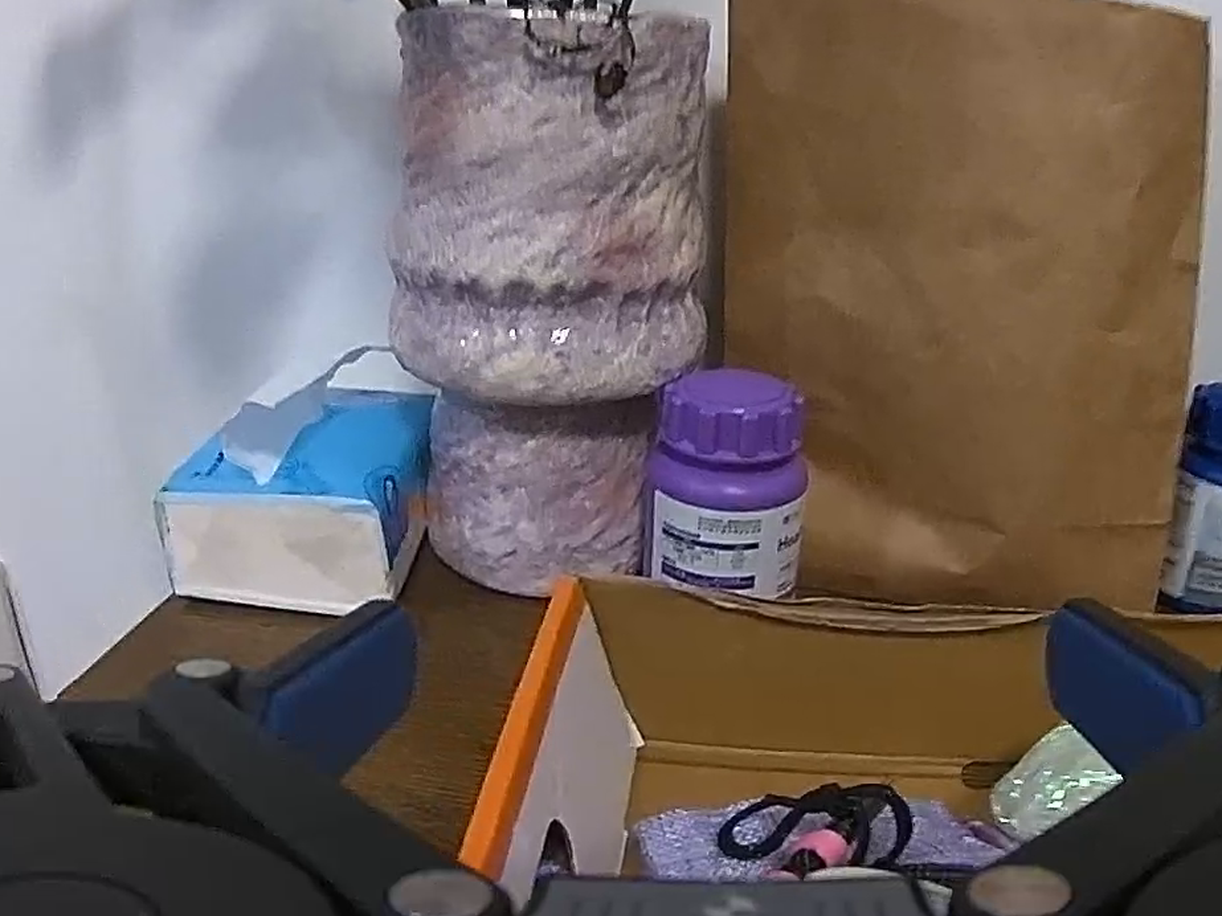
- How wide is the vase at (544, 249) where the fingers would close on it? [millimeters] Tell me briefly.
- Best guess: 119 mm.
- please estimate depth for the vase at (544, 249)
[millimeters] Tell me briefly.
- Close to 347 mm.
